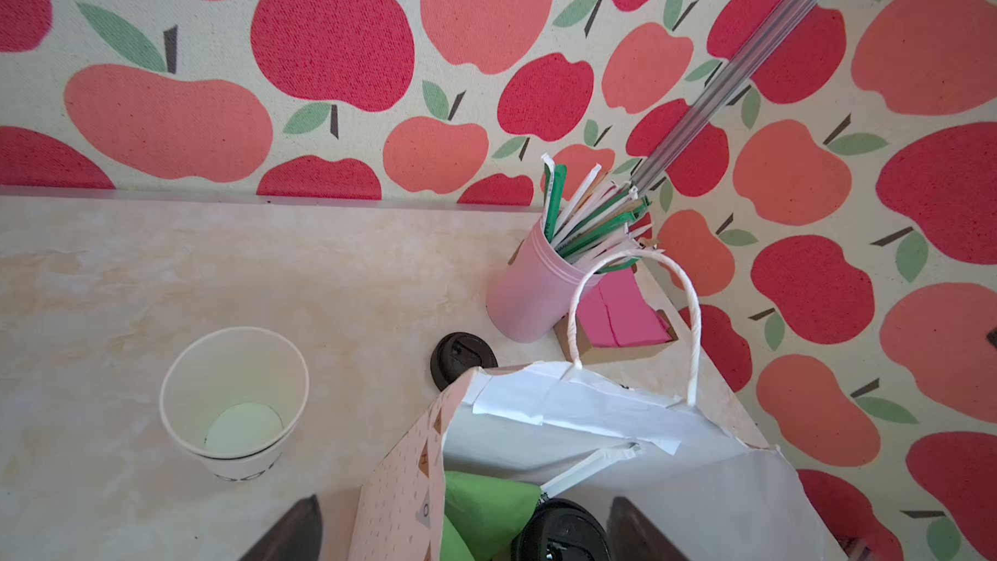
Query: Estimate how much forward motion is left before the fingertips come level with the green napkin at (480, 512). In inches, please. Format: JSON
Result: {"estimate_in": 4.4}
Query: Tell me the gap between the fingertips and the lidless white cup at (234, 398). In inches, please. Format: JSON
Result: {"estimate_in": 12.3}
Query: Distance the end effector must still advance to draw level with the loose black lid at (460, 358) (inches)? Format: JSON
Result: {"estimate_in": 12.7}
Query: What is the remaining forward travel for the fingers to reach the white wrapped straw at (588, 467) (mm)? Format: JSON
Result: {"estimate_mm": 130}
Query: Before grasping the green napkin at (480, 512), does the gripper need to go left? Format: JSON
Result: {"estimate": false}
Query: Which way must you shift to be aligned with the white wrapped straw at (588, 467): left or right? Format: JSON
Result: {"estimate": "right"}
